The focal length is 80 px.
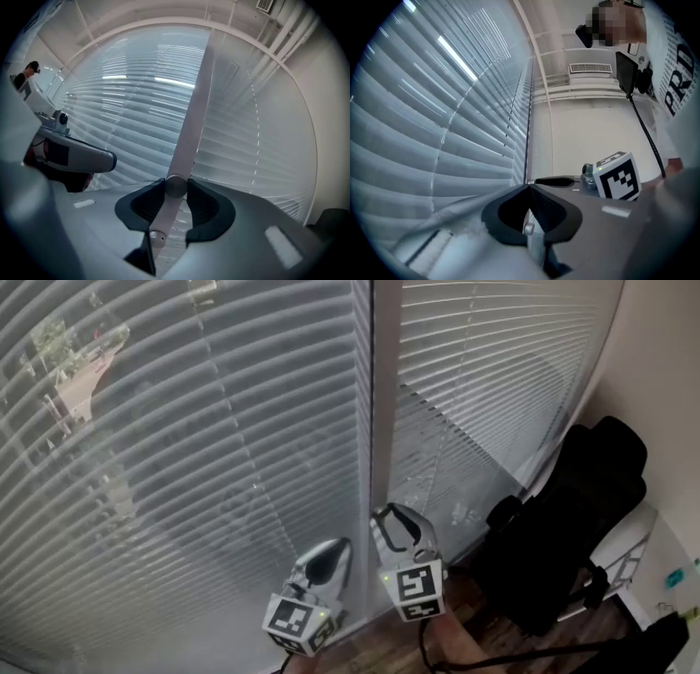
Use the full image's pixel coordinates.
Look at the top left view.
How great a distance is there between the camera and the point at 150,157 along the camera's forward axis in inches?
6.05

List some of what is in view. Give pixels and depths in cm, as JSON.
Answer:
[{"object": "pale round wand", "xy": [176, 187], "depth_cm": 10.0}]

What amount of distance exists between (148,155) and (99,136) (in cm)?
14.1

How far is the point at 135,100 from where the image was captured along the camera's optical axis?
0.19 m

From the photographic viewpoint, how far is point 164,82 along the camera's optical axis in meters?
0.20

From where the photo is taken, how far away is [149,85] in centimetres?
19.6

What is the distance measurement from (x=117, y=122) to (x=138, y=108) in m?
0.06

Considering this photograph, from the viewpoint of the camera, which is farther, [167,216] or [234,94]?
[234,94]

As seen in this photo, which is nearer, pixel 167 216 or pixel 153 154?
pixel 167 216

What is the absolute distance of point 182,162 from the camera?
111 millimetres

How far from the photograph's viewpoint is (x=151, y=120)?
0.567ft

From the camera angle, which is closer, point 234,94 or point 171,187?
point 171,187

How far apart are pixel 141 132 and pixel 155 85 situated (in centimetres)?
13.5

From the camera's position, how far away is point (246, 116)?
6.61 inches

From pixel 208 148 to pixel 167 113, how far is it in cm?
11.0

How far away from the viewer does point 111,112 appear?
17.9 cm

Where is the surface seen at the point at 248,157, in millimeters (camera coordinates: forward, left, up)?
(148, -165, -42)

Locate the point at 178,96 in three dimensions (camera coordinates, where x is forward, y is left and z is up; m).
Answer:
(0.186, -0.008, 0.103)
